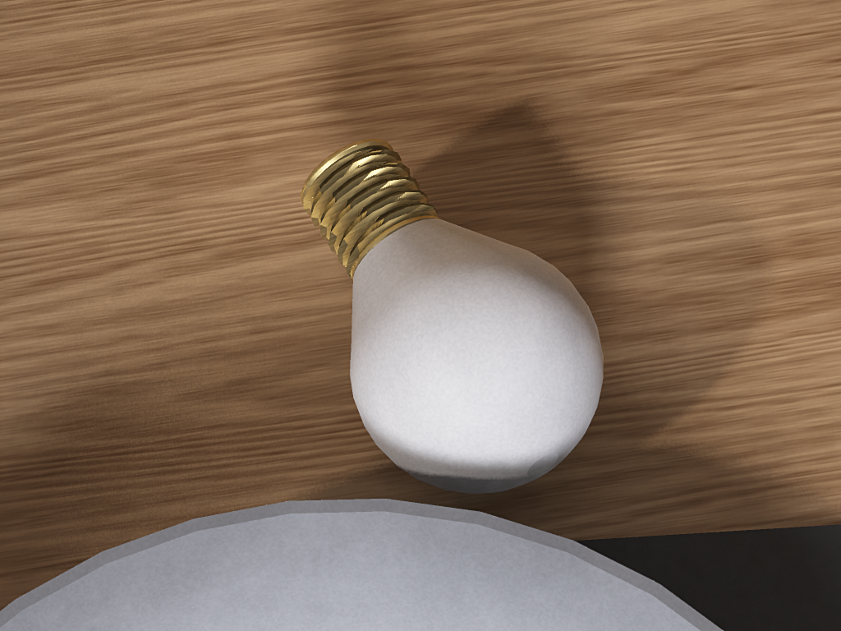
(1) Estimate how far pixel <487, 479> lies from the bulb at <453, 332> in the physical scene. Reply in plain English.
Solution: I'd say 36 millimetres.
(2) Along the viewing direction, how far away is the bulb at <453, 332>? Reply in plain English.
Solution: 678 millimetres from the camera.
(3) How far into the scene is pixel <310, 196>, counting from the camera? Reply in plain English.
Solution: Depth: 724 millimetres.
